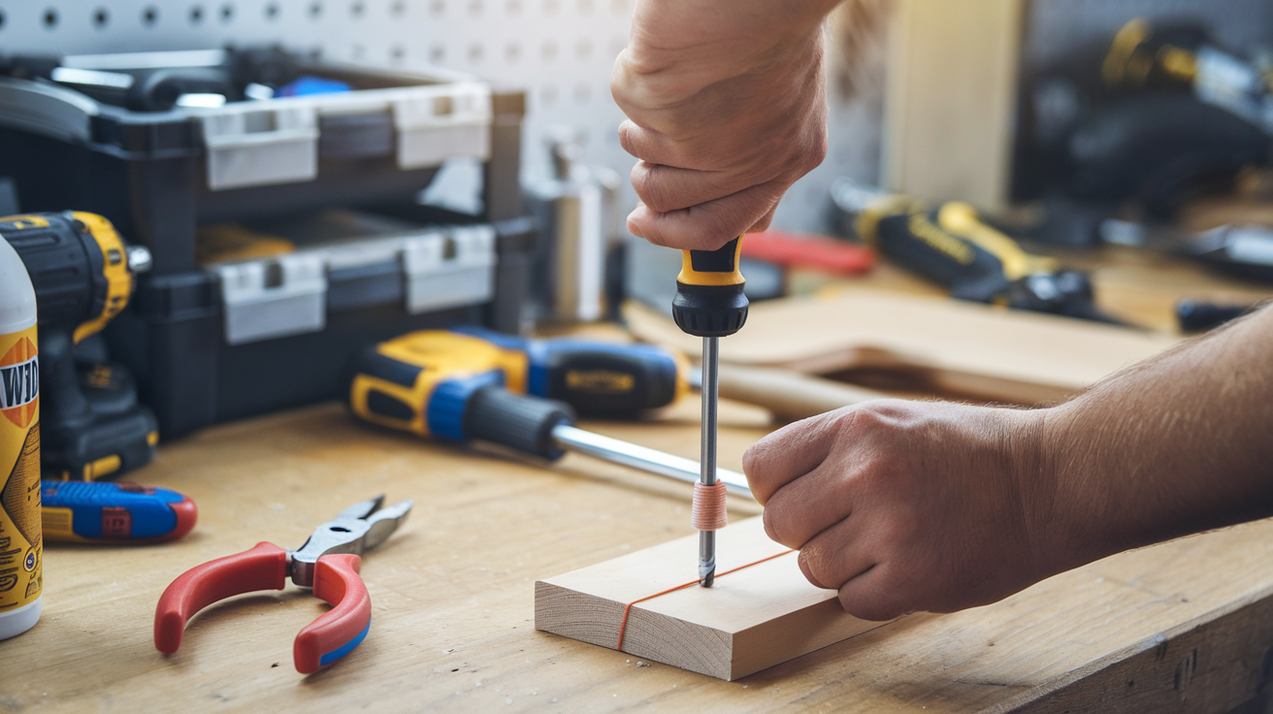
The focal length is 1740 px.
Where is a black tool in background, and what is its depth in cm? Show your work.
Location: (963, 253)
Edge pixels: (832, 195), (1122, 322)
Apparent size = √((1122 − 832)² + (322 − 195)²) = 317 px
Physical size ≈ 23.2 cm
Depth = focal length × physical size ÷ apparent size = 1740 × 23.2 ÷ 317 = 127.3 cm
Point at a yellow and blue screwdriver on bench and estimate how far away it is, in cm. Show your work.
Location: (522, 392)
Edge pixels: (350, 370), (743, 476)
Apparent size = √((743 − 350)² + (476 − 370)²) = 407 px
Physical size ≈ 21.5 cm
Depth = focal length × physical size ÷ apparent size = 1740 × 21.5 ÷ 407 = 91.9 cm
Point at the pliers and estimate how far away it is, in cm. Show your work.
Location: (306, 571)
Edge pixels: (155, 623), (410, 510)
Apparent size = √((410 − 155)² + (623 − 510)²) = 279 px
Physical size ≈ 11.1 cm
Depth = focal length × physical size ÷ apparent size = 1740 × 11.1 ÷ 279 = 69.2 cm
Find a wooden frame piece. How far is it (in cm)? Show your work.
Location: (696, 612)
Edge pixels: (535, 600), (881, 623)
Apparent size = √((881 − 535)² + (623 − 600)²) = 347 px
Physical size ≈ 13.5 cm
Depth = focal length × physical size ÷ apparent size = 1740 × 13.5 ÷ 347 = 67.7 cm
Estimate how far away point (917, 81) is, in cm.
146.3
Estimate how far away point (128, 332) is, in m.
0.869
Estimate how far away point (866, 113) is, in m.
1.553
